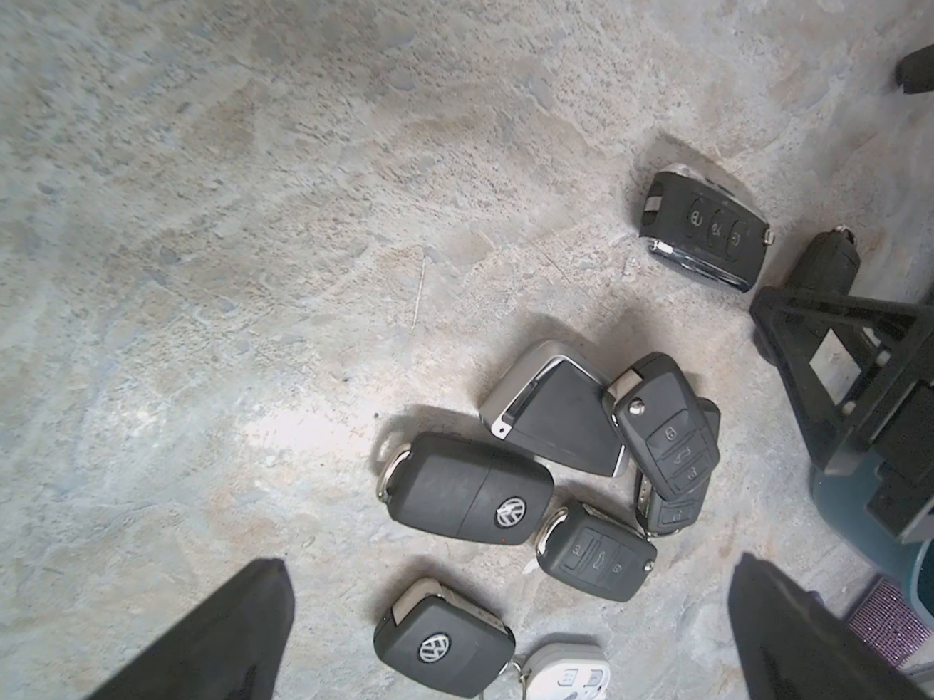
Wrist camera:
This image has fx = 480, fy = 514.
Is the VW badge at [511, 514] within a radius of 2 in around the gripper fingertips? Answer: No.
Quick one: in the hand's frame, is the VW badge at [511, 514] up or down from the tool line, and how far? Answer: 2.4 in down.
